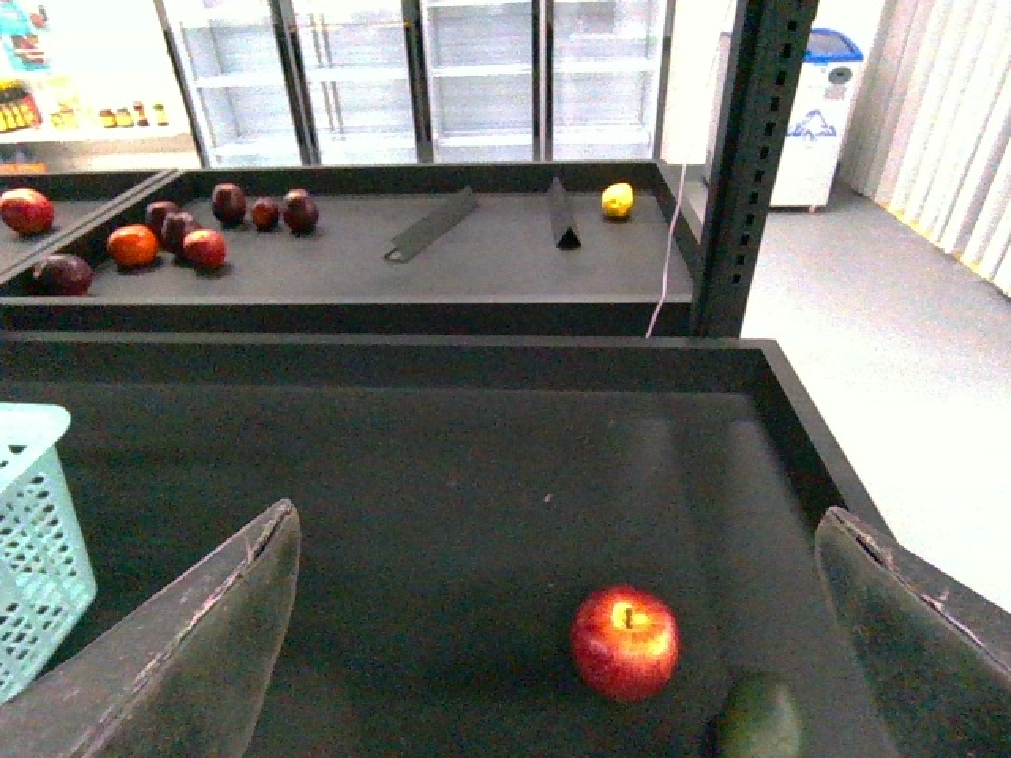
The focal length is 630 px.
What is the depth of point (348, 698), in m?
0.490
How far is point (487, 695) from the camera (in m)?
0.488
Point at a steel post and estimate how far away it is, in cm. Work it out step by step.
Pixel: (759, 158)
Opposite edges: (721, 159), (776, 172)
Size in the image = √((776 - 721)² + (172 - 159)²) = 57 px
True size ≈ 6.2 cm
Depth = focal length · true size / size in the image = 630 · 6.2 / 57 = 68.5 cm
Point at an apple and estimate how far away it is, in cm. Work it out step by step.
Pixel: (627, 641)
Opposite edges: (575, 616), (673, 670)
Size in the image = √((673 - 575)² + (670 - 616)²) = 112 px
True size ≈ 8.1 cm
Depth = focal length · true size / size in the image = 630 · 8.1 / 112 = 45.6 cm
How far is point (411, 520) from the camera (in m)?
0.650
